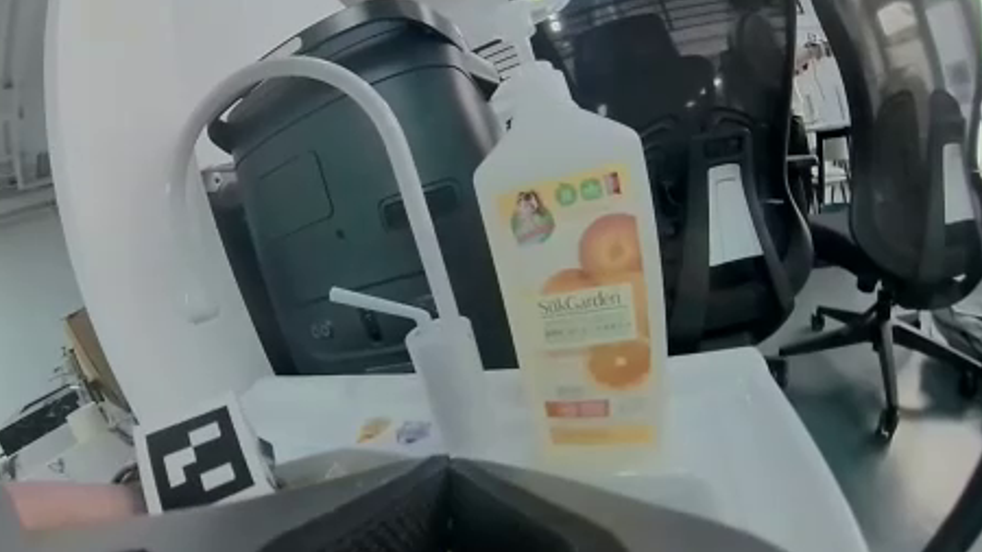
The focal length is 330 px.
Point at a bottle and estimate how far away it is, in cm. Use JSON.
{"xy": [564, 188], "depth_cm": 16.5}
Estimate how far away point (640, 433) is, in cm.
19.5
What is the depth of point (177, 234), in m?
0.220
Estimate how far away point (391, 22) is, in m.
0.396
